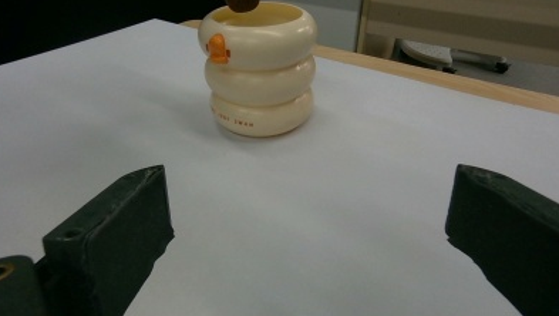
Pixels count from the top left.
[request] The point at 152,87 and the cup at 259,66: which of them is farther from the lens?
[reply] the point at 152,87
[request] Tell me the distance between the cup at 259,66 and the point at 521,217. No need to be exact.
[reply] 21 centimeters
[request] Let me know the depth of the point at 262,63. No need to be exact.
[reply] 24 centimeters
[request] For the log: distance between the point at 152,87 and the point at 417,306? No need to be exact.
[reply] 35 centimeters
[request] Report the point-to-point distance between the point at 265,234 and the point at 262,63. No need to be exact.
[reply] 13 centimeters
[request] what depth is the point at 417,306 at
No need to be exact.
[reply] 17 centimeters
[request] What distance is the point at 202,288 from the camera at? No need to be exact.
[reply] 18 centimeters
